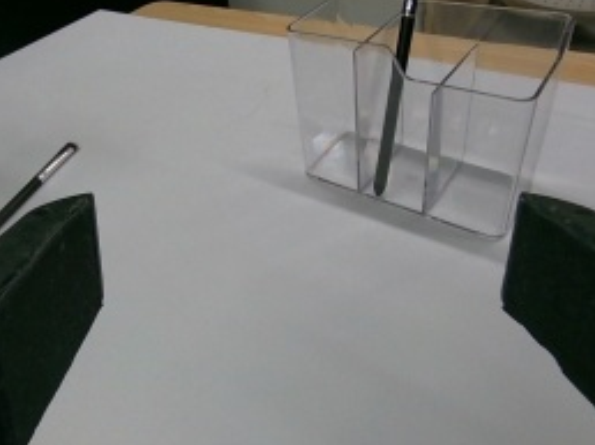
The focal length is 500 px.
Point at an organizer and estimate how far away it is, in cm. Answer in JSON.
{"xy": [480, 100], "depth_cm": 22.0}
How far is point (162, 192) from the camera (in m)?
0.341
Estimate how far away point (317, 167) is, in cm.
31.9
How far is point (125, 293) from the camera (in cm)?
27.5
